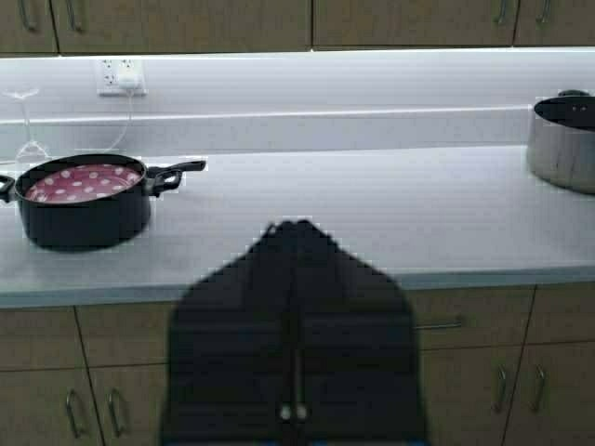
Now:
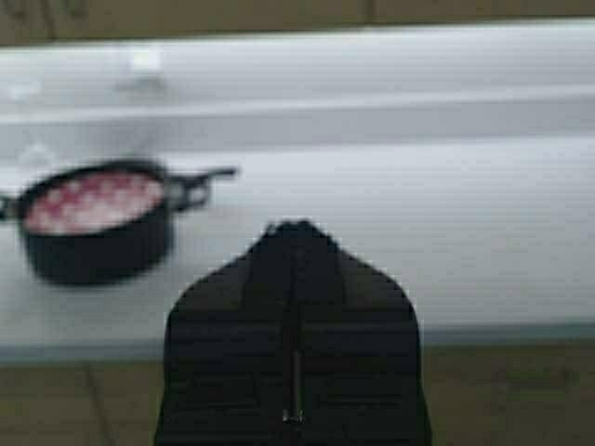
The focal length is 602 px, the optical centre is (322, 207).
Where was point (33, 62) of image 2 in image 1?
[29, 70]
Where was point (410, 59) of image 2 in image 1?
[354, 80]
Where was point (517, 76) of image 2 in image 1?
[444, 98]
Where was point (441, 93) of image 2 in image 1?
[380, 110]
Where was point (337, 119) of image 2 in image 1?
[291, 129]
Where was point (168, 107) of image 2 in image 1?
[146, 114]
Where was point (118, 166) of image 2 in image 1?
[104, 159]
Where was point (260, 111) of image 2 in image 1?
[226, 120]
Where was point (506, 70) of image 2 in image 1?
[434, 92]
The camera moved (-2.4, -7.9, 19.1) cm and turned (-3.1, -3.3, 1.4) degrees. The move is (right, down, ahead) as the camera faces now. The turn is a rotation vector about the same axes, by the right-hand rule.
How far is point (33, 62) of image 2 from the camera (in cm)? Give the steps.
Same point in image 1: (29, 70)
Lens distortion: small
Without the rotation = (29, 70) rotated by (3.1, 3.3, -1.4) degrees = (64, 46)
Parallax in x = 64 - 33 = 31 px
Pixels from centre = 64 - 322 = -258 px
Depth = (focal length * move right - pixels from centre * move ahead) / parallax = (602 * (-2.4) - (-258) * 19.1) / 31 = (-1444.8 - (-4927.8)) / 31 = 3483 / 31 = 112.4 cm
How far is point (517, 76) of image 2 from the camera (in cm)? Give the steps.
Same point in image 1: (444, 98)
Lens distortion: small
Without the rotation = (444, 98) rotated by (3.1, 3.3, -1.4) degrees = (479, 59)
Parallax in x = 479 - 517 = -38 px
Pixels from centre = 479 - 322 = 157 px
Depth = (focal length * move right - pixels from centre * move ahead) / parallax = (602 * (-2.4) - 157 * 19.1) / (-38) = (-1444.8 - 2998.7) / (-38) = -4443.5 / (-38) = 116.9 cm
